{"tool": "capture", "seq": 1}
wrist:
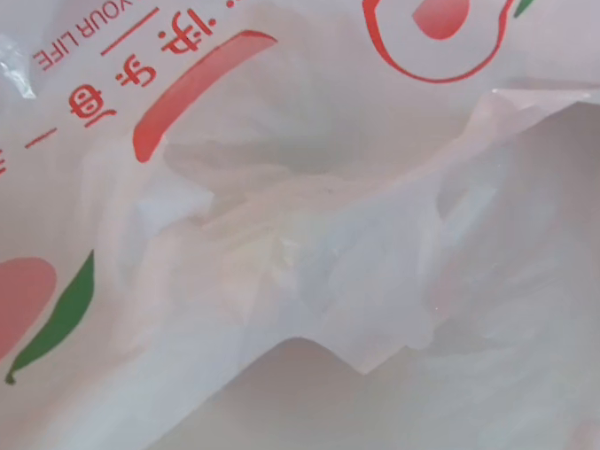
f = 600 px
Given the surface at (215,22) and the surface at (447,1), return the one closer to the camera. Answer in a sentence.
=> The surface at (215,22) and the surface at (447,1) differ in depth, and the closer of them is the surface at (447,1).
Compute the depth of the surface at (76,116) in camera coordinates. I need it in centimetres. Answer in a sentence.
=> The estimated depth of the surface at (76,116) from the camera is 23.1 cm.
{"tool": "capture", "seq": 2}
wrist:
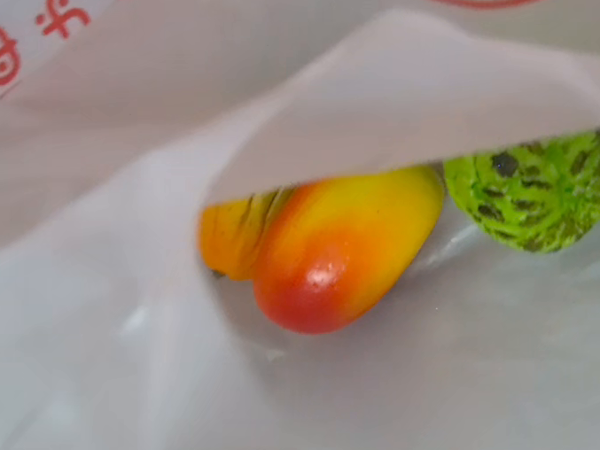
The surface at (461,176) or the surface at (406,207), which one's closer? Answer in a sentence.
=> Of the surface at (406,207) and the surface at (461,176), the shallower in depth is the surface at (461,176).
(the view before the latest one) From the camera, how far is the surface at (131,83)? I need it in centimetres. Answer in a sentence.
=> The camera is separated from the surface at (131,83) by 23.6 cm.
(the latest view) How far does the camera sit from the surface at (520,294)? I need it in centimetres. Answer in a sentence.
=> Seen from the camera, the surface at (520,294) lies at a depth of 21.3 cm.
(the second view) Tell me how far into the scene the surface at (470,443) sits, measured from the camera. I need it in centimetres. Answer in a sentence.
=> The camera is separated from the surface at (470,443) by 22.1 cm.
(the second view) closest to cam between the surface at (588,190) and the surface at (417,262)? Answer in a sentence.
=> Comparing the surface at (588,190) and the surface at (417,262), the smaller distance from the camera belongs to the surface at (588,190).
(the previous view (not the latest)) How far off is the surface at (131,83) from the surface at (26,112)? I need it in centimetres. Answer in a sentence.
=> The estimated distance from the surface at (131,83) to the surface at (26,112) is 3.9 cm.
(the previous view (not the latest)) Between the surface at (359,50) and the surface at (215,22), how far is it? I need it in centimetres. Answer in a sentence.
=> The 3D distance between the surface at (215,22) and the surface at (359,50) comes to 6.0 cm.
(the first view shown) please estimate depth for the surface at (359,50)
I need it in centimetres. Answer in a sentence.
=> In camera coordinates, the surface at (359,50) has a depth of 21.4 cm.
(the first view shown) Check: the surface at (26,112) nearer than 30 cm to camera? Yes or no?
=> yes
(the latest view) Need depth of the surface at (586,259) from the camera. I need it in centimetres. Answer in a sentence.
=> The surface at (586,259) has a depth from the camera of 20.1 cm.
